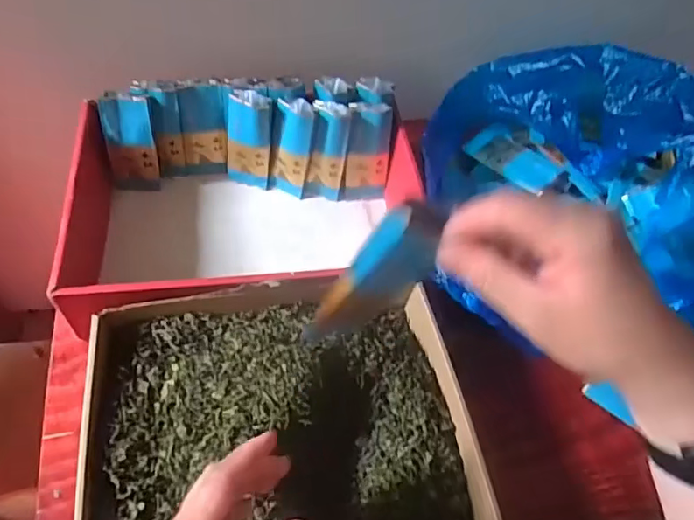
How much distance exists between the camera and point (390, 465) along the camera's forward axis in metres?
0.485

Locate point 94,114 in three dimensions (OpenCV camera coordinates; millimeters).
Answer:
(-305, -176, 627)

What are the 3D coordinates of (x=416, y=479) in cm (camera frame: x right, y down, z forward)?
(6.0, 19.3, 47.1)

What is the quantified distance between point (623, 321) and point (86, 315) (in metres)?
0.453

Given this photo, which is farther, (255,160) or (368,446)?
(255,160)

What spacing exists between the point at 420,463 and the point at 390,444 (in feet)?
0.102

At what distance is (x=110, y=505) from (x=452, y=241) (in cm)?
34.6

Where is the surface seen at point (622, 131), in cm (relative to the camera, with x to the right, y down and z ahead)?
(31.9, -14.9, 61.7)

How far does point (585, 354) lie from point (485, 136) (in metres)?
0.527

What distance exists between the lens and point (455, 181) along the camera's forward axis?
0.698 m

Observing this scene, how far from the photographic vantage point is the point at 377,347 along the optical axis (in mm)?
524

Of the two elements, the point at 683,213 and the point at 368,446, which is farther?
the point at 683,213

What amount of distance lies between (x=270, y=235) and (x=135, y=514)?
0.356 meters

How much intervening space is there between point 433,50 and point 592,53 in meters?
0.593

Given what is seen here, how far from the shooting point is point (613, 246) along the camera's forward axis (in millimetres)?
254

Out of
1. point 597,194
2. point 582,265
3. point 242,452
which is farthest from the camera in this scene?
point 597,194

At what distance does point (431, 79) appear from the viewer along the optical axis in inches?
46.69

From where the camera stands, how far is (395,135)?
672mm

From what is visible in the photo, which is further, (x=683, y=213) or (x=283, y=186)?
(x=283, y=186)

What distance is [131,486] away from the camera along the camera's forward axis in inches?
16.85

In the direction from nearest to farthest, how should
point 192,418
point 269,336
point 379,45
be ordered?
point 192,418, point 269,336, point 379,45

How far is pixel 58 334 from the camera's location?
56.7 centimetres

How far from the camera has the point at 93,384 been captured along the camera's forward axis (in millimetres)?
458
